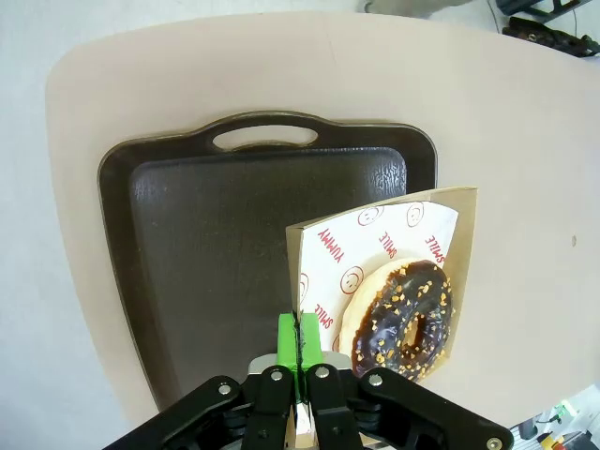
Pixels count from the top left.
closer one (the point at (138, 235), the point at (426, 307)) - The point at (426, 307)
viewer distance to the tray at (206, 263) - 303 mm
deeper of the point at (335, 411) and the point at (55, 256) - The point at (55, 256)
